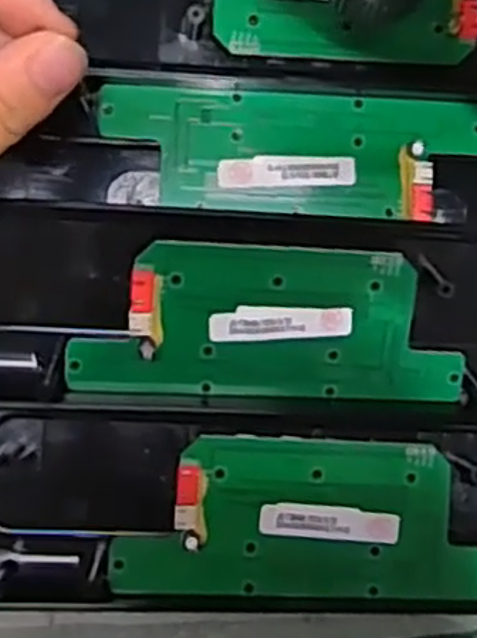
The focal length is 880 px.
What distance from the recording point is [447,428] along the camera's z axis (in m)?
0.320

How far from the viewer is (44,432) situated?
31.1 centimetres

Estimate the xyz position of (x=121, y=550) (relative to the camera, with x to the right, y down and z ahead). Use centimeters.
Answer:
(-4.0, 7.9, 30.4)

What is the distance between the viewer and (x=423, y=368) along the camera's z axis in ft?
1.029

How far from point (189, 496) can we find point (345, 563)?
6.0 centimetres

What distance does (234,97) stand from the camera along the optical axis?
0.314m

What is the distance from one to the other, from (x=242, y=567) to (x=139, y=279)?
105mm

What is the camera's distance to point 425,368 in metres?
0.314

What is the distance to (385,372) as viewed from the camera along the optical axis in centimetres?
31.2

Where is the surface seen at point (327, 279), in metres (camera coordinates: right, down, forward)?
(0.030, -0.014, 0.299)

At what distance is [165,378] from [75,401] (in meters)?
0.032

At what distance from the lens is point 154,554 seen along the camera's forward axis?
305 mm

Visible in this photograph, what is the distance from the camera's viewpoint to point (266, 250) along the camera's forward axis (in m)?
0.295

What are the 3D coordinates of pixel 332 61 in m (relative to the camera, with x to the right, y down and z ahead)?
(0.035, -0.096, 0.328)

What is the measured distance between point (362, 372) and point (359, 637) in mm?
97

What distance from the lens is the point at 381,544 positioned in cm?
31.0

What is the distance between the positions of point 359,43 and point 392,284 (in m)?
0.092

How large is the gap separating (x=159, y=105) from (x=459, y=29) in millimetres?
113
